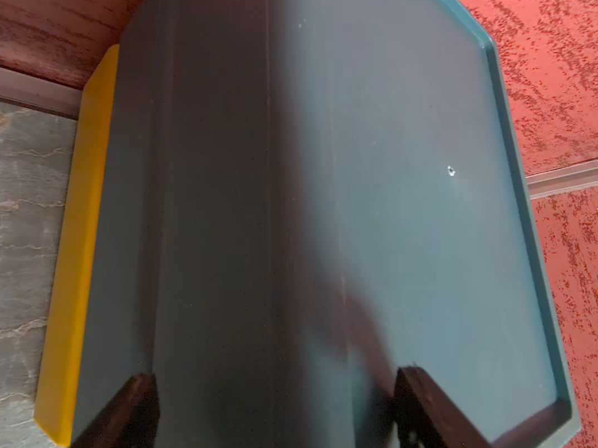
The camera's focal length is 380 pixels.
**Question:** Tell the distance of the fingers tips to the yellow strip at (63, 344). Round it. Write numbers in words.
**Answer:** Six inches.

